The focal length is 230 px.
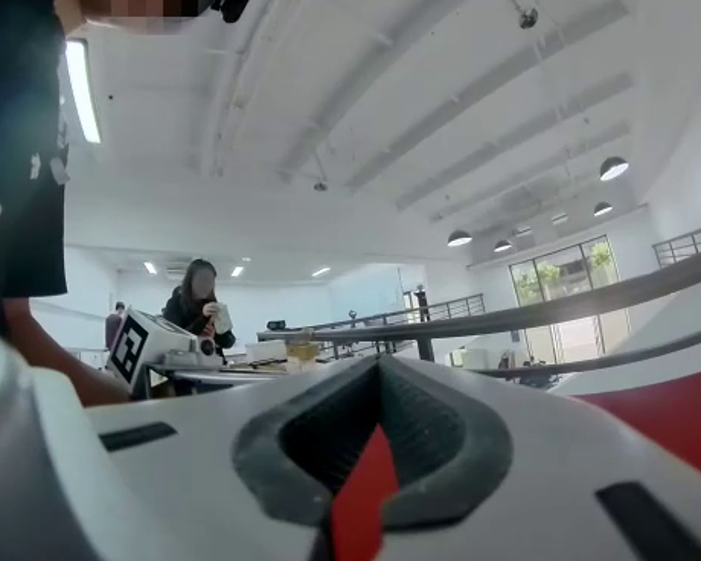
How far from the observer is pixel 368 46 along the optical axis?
180.1cm

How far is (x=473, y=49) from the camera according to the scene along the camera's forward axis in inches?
69.87

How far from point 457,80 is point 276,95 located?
260.2 centimetres

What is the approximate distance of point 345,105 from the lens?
2.55 metres

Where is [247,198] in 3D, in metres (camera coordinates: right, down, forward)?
(-2.019, -1.514, 4.091)

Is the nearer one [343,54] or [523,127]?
[343,54]

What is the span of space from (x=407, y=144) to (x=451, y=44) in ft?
6.15

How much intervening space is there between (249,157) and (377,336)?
11.981 feet

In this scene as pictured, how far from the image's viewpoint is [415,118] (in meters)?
3.08

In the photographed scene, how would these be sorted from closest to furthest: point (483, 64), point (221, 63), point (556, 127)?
point (221, 63) → point (483, 64) → point (556, 127)

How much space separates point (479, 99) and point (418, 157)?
1707 millimetres

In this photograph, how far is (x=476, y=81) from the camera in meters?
2.30

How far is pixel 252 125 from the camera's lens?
108.91 inches

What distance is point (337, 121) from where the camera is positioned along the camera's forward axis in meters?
2.75

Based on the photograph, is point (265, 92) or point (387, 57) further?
point (265, 92)

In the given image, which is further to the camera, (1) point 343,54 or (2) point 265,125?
(2) point 265,125

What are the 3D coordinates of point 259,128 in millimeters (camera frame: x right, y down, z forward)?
(-1408, -2185, 2854)

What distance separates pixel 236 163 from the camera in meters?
3.46

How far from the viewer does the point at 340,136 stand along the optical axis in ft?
11.02

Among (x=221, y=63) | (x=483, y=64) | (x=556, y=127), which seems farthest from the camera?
(x=556, y=127)

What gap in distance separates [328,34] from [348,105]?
972 millimetres

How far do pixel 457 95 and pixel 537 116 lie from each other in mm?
1771

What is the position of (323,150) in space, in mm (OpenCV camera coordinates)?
(-517, -2286, 3647)
